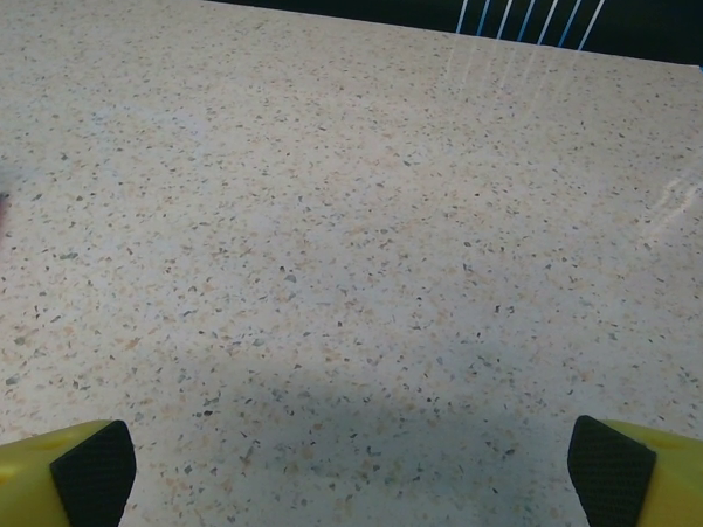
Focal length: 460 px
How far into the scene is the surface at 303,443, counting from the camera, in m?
0.163
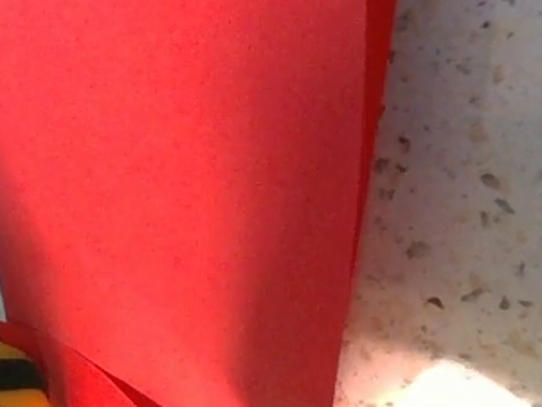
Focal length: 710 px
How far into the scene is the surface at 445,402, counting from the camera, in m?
0.109
